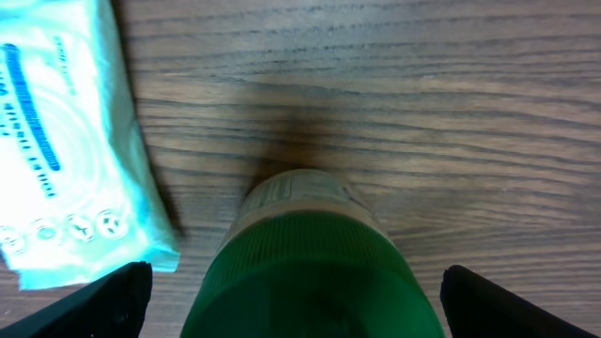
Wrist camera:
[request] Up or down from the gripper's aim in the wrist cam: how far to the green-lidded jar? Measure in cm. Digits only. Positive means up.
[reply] 2.3
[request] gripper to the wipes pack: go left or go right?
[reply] left
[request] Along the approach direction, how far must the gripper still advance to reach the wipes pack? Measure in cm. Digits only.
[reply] 3.8
